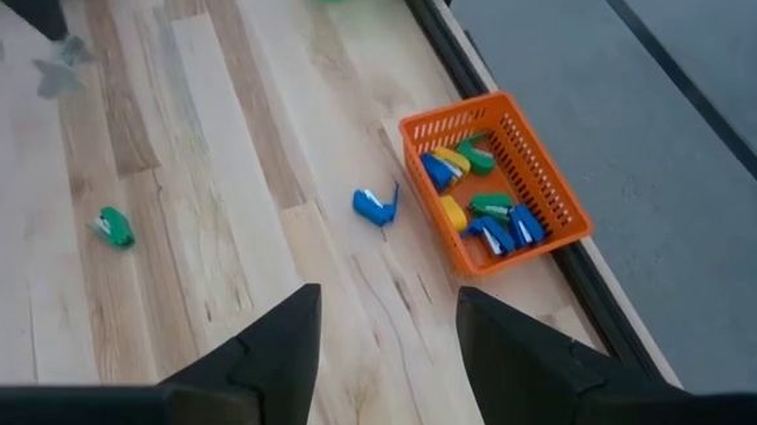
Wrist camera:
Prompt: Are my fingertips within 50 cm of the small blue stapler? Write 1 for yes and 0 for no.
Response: 1

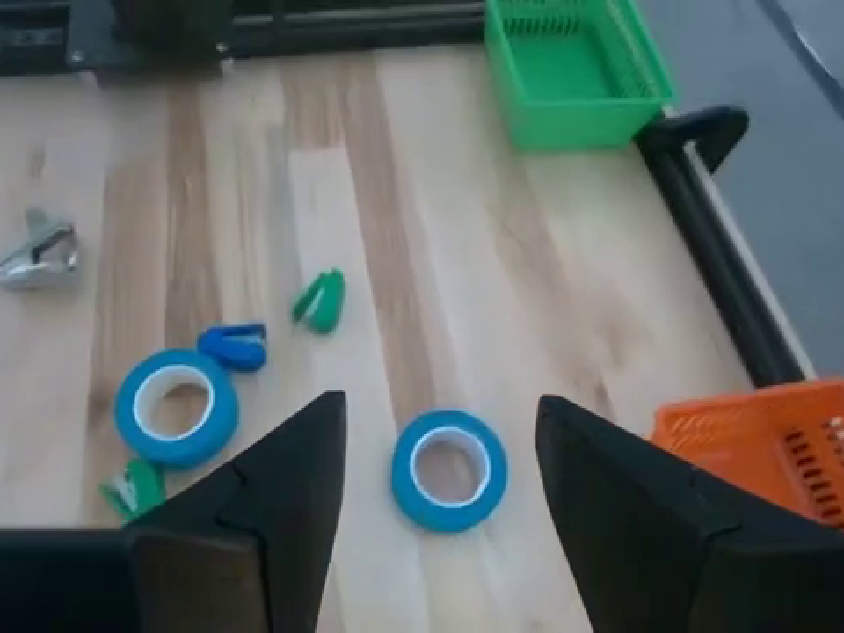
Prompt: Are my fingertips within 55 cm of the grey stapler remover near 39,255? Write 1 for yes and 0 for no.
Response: 1

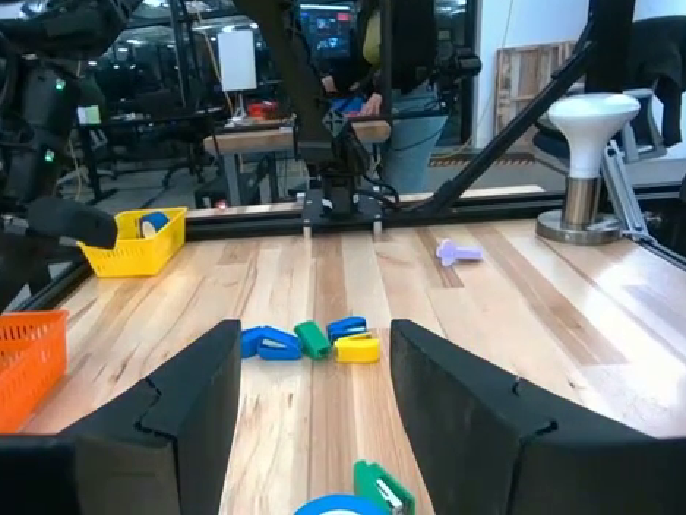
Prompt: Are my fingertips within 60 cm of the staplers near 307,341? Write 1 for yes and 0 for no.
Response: 1

